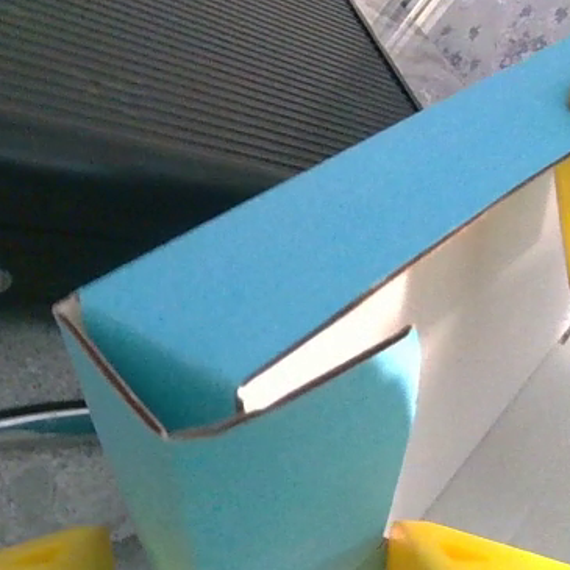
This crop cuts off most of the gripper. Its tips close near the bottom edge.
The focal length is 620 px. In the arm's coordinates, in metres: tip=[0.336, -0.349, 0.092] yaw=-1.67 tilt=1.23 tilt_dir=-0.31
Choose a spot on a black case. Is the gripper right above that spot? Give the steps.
Black case: pixel (46, 111)
Spot straight below the gripper: (247, 557)
Gap right in the picture ≈ -0.051 m
Gap up in the picture ≈ 0.094 m
Picture right, in the arm's axes = (cos(yaw), sin(yaw)) = (cos(-1.67), sin(-1.67)) = (-0.099, -0.995)
Picture up, in the arm's axes = (-sin(yaw), cos(yaw)) = (0.995, -0.099)
Move = gap right × picture right + gap up × picture up = -0.051 × (-0.099, -0.995) + 0.094 × (0.995, -0.099) = (0.099, 0.041) m
New position = tip + move = (0.336, -0.349) + (0.099, 0.041) = (0.435, -0.308) m
Length of the move = √(0.099² + 0.041²) = 0.107 m
Lined up (within 0.02 m)? 0.107 ≥ 0.02, so no
